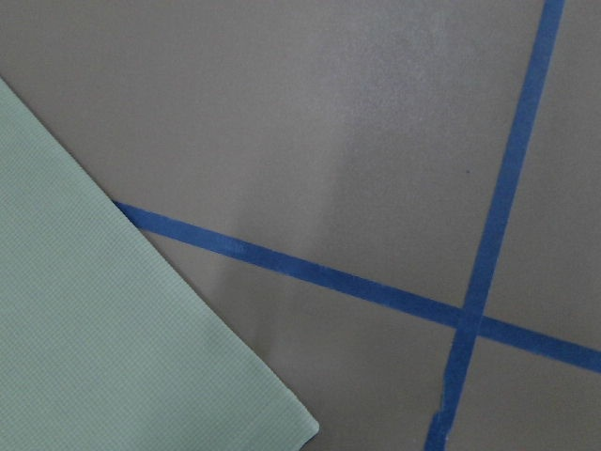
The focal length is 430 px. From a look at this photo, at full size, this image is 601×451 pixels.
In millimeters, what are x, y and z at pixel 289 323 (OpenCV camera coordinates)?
(-6, 49, 213)

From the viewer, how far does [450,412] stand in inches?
7.93

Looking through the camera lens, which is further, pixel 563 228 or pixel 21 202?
pixel 21 202

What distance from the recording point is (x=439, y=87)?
223mm

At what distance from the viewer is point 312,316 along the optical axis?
0.696ft

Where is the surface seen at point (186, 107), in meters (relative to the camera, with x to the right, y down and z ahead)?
(-0.061, -0.062, 0.231)

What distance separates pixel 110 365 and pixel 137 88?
144 millimetres

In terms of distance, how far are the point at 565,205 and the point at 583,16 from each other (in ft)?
0.329

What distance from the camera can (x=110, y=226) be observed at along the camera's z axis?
0.222 metres

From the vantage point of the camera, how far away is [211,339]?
0.696 feet

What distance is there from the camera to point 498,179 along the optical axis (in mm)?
214

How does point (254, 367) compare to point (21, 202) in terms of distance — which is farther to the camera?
point (21, 202)

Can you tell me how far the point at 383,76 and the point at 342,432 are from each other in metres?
0.178

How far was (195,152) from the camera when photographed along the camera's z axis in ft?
0.746

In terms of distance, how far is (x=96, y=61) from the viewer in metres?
0.238

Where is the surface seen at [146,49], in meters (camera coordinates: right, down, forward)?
(-0.085, -0.096, 0.237)

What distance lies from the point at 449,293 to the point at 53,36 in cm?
25.4

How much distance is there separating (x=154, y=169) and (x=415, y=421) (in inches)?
7.06

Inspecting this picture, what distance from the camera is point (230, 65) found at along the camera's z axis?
0.233 metres

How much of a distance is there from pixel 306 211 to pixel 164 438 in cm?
12.9
